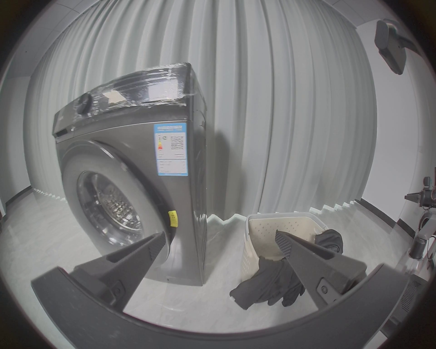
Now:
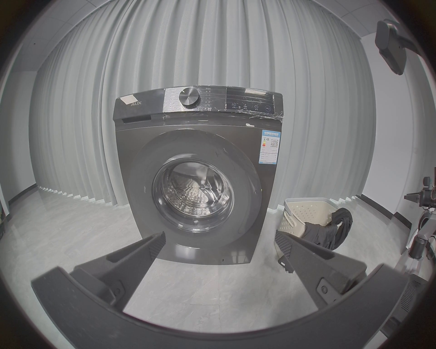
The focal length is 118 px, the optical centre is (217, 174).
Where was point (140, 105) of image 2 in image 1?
[62, 119]
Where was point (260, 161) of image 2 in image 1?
[160, 173]
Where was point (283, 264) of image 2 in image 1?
[232, 297]
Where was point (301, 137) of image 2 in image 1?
[283, 133]
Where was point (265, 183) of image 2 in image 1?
[177, 204]
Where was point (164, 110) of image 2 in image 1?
[72, 121]
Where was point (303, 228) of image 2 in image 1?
[257, 265]
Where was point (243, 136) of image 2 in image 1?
[131, 139]
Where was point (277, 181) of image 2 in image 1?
[253, 187]
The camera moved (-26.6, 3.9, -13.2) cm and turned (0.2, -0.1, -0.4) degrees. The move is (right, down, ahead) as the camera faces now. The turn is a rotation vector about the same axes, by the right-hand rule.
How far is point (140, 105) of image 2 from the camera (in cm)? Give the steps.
Match in image 1: (62, 119)
Lens distortion: too large to triangulate
Depth by eye ≈ 30.7 cm
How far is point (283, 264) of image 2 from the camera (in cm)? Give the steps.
Match in image 1: (232, 297)
Lens distortion: too large to triangulate
Depth by eye ≈ 45.1 cm
